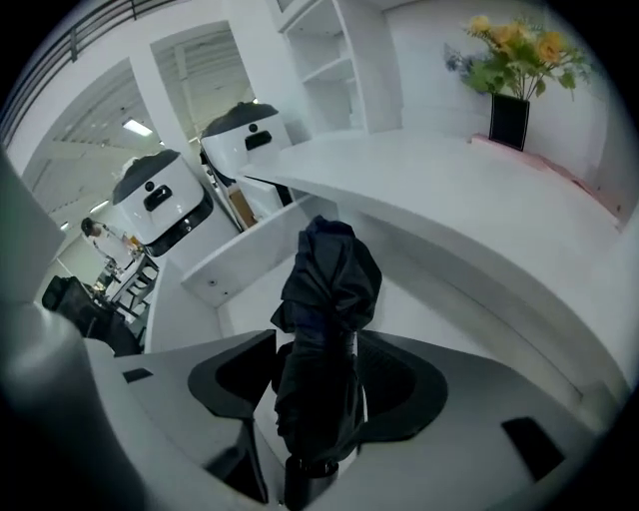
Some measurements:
> How far does the folded black umbrella near [327, 299] lie from the point of view of this shot?
A) 11 cm
B) 5 cm
A
> How far does the white desk near [450, 189] lie from the point of view of this shot?
A) 5 cm
B) 10 cm
B
> How far does the open drawer near [240, 255] lie from the point of view of this shot?
A) 22 cm
B) 35 cm
A
